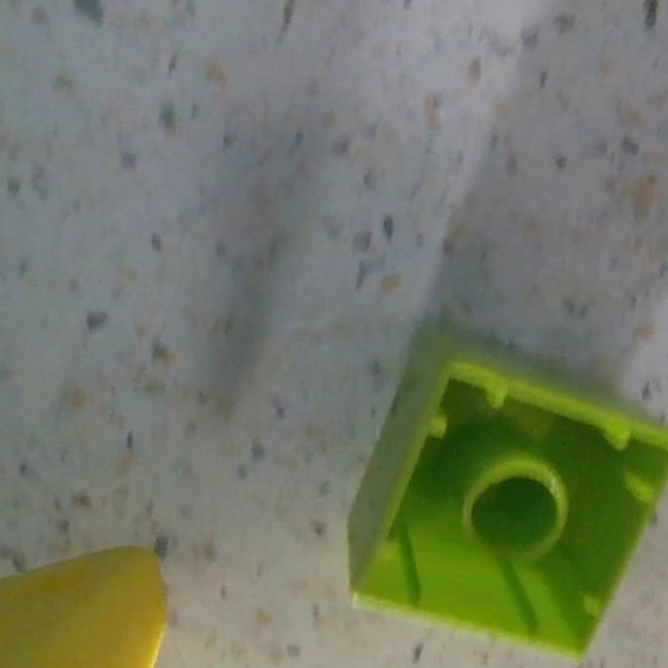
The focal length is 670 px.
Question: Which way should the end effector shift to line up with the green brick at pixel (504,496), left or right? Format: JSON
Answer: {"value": "right"}

